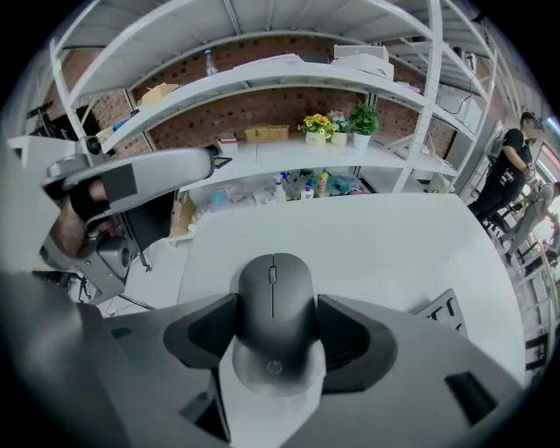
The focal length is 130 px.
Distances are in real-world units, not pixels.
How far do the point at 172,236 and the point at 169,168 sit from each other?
128.0 cm

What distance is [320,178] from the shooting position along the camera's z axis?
95.9cm

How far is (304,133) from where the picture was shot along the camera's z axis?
0.897 metres

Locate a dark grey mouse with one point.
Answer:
[273, 325]

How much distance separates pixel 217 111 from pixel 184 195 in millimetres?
745

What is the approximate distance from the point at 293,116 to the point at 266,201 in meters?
0.750

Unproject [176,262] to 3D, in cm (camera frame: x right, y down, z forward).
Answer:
(-91.0, 29.6, 100.6)

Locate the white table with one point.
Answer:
(376,235)

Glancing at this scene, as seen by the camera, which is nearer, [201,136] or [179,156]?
[179,156]

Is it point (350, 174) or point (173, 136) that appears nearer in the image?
point (173, 136)

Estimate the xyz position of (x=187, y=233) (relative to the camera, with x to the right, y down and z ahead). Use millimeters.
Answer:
(-780, 27, 1025)

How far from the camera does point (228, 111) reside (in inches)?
31.54

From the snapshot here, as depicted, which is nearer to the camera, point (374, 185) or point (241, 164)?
point (241, 164)

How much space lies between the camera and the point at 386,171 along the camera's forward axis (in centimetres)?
127.8

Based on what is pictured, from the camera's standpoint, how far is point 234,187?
125.2cm

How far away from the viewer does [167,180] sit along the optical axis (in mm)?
71

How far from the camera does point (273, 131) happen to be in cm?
78.4

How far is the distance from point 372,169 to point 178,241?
228.5cm

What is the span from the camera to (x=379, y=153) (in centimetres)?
66.8
